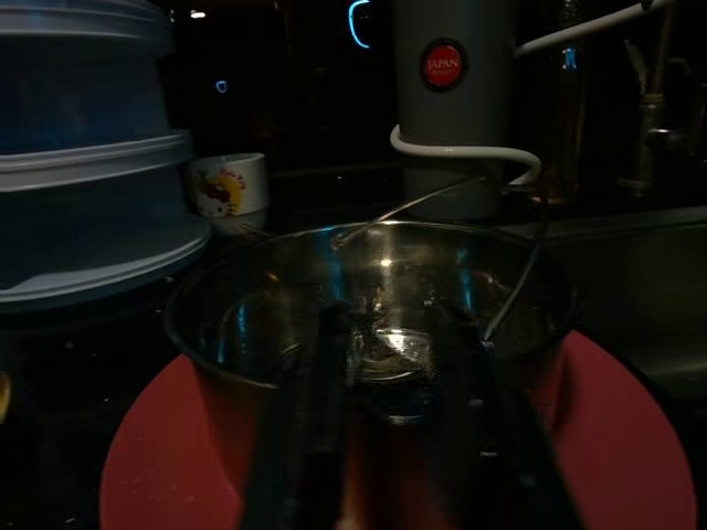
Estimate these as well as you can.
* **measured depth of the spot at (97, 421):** 233 millimetres
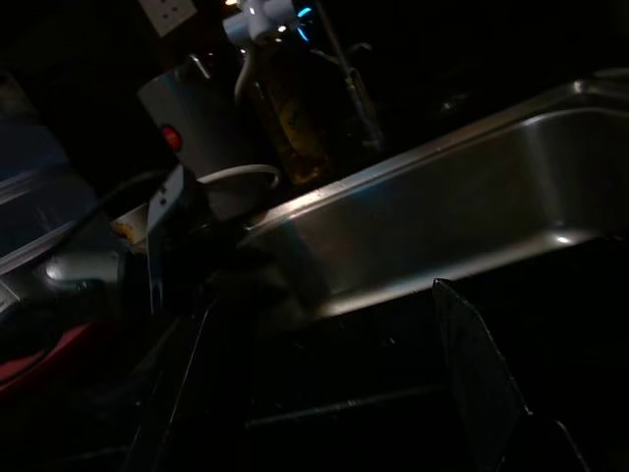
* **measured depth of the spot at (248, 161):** 656 millimetres
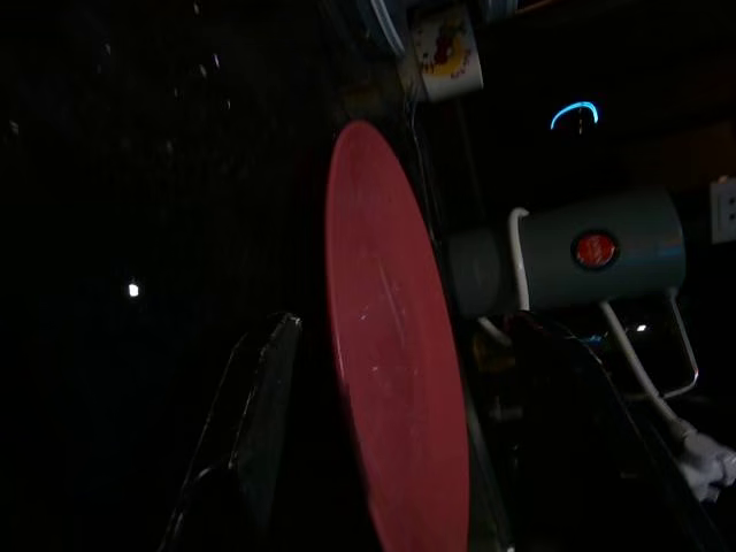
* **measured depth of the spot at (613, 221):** 522 millimetres
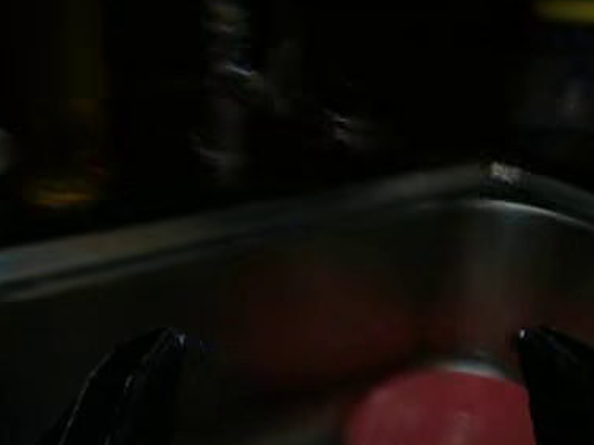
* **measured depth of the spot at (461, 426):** 523 millimetres
